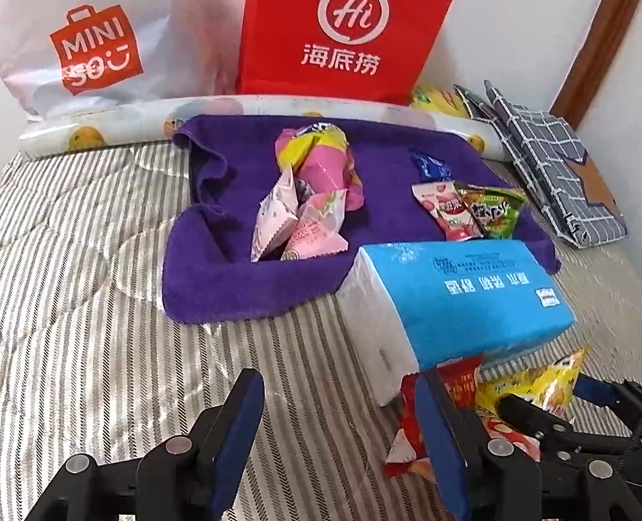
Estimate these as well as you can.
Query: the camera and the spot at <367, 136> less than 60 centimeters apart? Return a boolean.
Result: True
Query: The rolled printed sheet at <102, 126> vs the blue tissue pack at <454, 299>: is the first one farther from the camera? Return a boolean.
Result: True
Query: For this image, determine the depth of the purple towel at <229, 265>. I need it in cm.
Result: 20.4 centimeters
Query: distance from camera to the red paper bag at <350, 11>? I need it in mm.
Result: 336 millimeters
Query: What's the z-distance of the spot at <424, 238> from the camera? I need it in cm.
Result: 31.3 centimeters
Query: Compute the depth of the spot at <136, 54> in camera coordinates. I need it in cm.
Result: 27.8 centimeters
